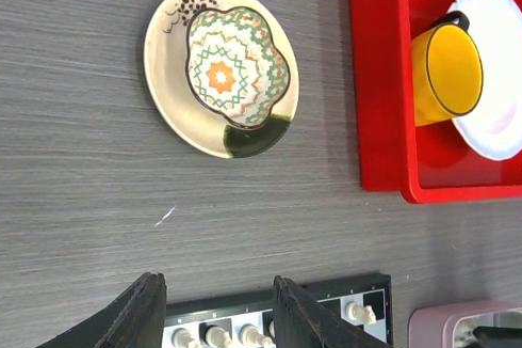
Is the gripper currently to the right of the patterned dish at x=237, y=66, so that it must move left? no
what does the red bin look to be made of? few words Plastic, by the look of it
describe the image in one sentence A gripper's dark fingers hang over a grey wood-grain surface with a patterned bowl on a plate, a red bin holding a yellow mug and a white plate, and a black-framed item with pale knob-like pieces.
Lateral shift needed to align the end effector with the cream saucer at x=164, y=82 (inches)? left by 1.8 inches
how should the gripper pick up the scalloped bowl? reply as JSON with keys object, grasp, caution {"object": "scalloped bowl", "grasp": "pinch the rim gently from above", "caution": "looks breakable and sits on a plate, so lift straight up and slowly"}
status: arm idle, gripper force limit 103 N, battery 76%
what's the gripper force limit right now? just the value 103 N
